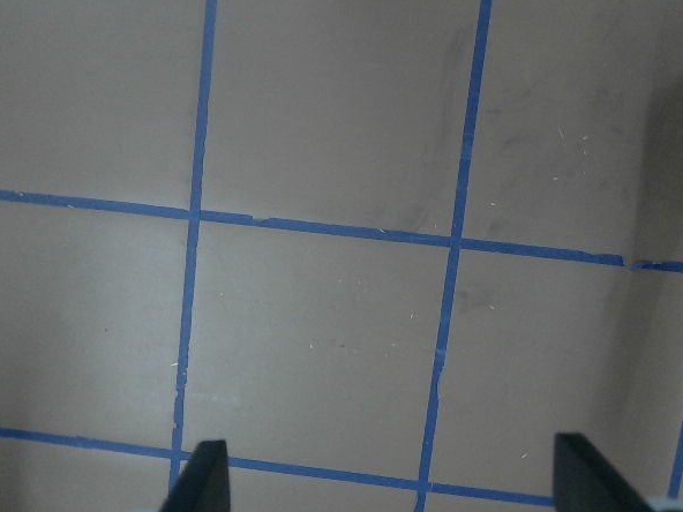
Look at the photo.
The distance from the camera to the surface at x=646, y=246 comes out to 48.0 centimetres.
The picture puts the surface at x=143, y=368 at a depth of 52.2 centimetres.
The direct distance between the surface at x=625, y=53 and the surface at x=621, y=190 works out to 11.9 centimetres.
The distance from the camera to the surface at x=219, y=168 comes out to 49.5 centimetres.
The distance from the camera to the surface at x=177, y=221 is 50.3 centimetres.
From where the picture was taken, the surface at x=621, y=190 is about 47.6 centimetres away.
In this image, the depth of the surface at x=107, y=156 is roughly 50.0 centimetres.
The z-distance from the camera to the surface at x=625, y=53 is 46.2 centimetres.
